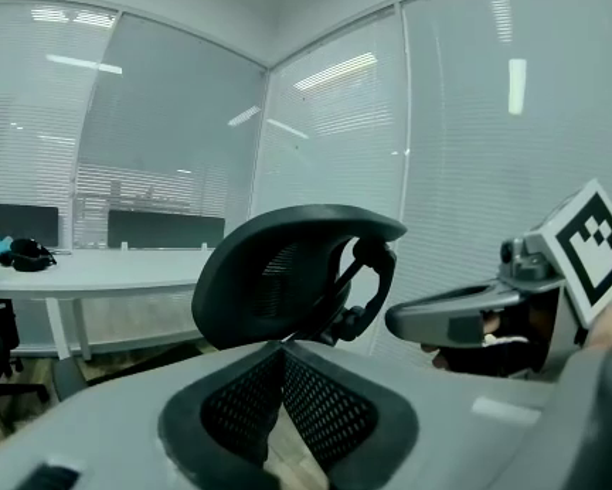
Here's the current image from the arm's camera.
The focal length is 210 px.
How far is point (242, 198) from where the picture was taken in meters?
The camera is separated from point (242, 198) by 1.7 metres.
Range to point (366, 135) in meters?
The estimated depth of point (366, 135) from the camera is 1.0 metres.
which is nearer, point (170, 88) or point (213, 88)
Between point (170, 88) and point (213, 88), the one more in the foreground is point (170, 88).
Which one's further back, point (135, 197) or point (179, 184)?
Of point (135, 197) and point (179, 184), the one sitting further away is point (179, 184).
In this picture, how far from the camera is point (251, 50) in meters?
In this image, the depth of point (251, 50) is roughly 1.4 metres.
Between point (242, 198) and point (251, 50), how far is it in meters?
The distance separating point (251, 50) and point (242, 198) is roughly 1.4 metres.
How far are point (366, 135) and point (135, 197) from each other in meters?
Measured in 3D, the distance from point (366, 135) to point (135, 197) is 1.4 metres.
